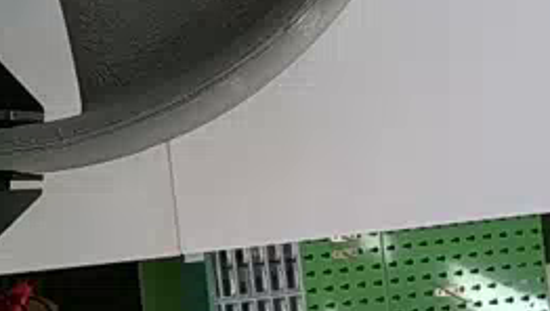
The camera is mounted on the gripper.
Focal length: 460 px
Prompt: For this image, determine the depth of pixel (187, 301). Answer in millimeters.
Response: I'd say 460 millimetres.

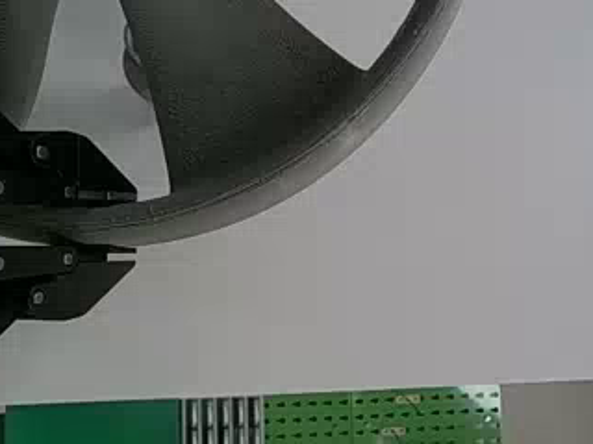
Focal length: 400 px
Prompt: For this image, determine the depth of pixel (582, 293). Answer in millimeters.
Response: I'd say 398 millimetres.

